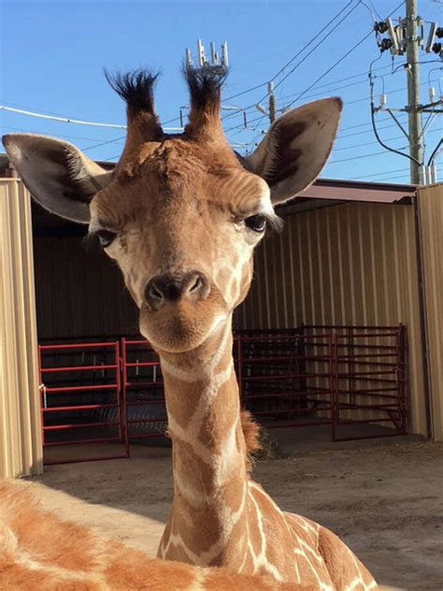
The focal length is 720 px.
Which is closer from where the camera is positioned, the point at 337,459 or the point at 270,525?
the point at 270,525

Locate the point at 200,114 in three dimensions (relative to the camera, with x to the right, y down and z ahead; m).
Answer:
(-0.08, -0.68, 2.73)

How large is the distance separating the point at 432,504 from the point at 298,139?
5802mm

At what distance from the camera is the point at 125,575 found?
0.89 metres

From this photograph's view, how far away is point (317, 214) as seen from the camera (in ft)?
45.8

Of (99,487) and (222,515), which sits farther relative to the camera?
(99,487)

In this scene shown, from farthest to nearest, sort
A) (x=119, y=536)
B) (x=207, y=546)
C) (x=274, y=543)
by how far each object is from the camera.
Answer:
(x=119, y=536) → (x=274, y=543) → (x=207, y=546)

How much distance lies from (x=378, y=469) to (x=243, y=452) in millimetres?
7112

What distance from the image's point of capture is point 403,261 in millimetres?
11828

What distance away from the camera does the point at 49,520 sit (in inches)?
38.6

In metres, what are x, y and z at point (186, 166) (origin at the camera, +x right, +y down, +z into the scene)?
(-0.12, -0.43, 2.42)

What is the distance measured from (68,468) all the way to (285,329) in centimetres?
603

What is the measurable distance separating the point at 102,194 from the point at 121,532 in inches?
197

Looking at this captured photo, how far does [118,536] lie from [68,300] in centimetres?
1146

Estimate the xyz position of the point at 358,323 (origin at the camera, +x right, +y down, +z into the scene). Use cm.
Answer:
(248, 50, 1310)

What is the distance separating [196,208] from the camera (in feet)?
7.57

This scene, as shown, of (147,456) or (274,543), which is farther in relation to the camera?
(147,456)

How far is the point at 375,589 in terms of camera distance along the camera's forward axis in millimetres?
3783

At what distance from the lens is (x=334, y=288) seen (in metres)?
13.7

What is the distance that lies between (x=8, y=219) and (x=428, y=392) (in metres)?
6.78

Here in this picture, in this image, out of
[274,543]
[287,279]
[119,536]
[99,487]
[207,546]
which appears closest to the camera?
[207,546]

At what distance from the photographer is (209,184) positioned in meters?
2.40

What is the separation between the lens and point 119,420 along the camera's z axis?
35.1 feet
